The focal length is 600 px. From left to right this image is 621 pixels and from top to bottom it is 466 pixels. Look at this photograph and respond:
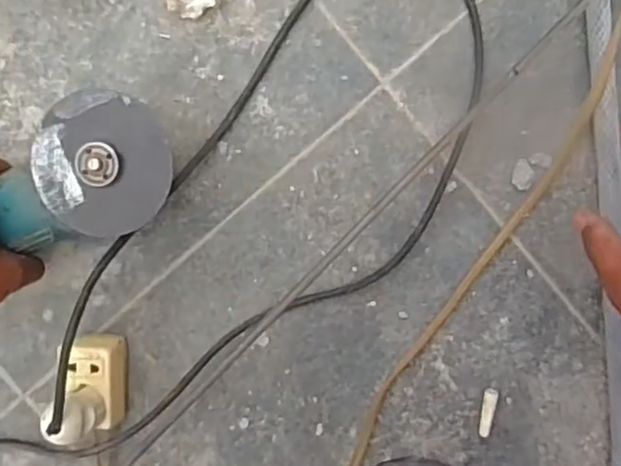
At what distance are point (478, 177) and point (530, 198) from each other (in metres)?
0.045

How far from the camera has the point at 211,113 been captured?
479 mm

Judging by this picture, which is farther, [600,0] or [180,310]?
[180,310]

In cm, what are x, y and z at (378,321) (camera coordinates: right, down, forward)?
(5.7, 7.3, 48.9)

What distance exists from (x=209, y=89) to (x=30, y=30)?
150 millimetres

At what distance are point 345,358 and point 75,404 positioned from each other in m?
0.208

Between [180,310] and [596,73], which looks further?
[180,310]

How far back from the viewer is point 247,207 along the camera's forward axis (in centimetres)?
48.5

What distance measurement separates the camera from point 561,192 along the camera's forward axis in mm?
461

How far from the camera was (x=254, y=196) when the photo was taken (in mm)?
484

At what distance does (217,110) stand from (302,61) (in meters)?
0.078

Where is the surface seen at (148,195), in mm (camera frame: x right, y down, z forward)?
(-108, -25, 406)

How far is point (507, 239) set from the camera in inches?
18.42

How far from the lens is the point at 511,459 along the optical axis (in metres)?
0.488

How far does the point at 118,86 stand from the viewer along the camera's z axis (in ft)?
1.583

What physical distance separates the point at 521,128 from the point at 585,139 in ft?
0.159

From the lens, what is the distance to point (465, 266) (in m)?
0.474

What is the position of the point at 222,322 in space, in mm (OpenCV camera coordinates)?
(-72, 74, 499)

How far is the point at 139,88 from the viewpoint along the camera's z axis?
0.480 metres

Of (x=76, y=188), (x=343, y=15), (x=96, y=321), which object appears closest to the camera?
(x=76, y=188)

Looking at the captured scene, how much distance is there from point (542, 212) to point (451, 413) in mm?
181

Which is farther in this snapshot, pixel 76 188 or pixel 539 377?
pixel 539 377

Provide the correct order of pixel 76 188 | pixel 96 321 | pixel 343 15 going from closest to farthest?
1. pixel 76 188
2. pixel 343 15
3. pixel 96 321
